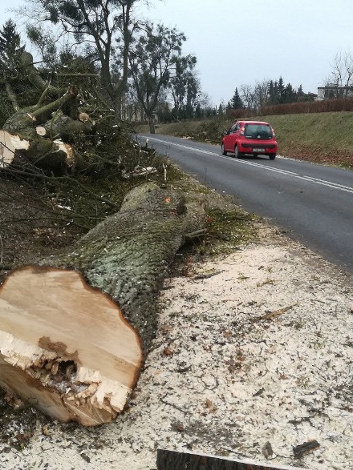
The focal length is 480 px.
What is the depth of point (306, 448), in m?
2.824
